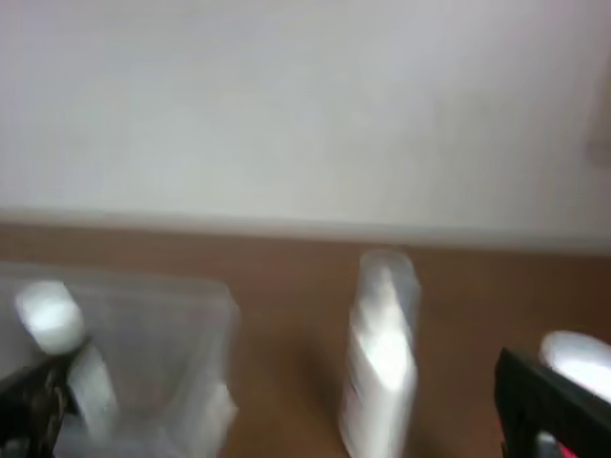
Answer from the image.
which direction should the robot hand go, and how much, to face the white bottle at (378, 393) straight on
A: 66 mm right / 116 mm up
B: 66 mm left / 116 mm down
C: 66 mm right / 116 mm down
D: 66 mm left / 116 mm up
C: 66 mm right / 116 mm down
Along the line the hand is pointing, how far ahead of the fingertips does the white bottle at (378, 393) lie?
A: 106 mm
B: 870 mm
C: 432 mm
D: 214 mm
A: 106 mm
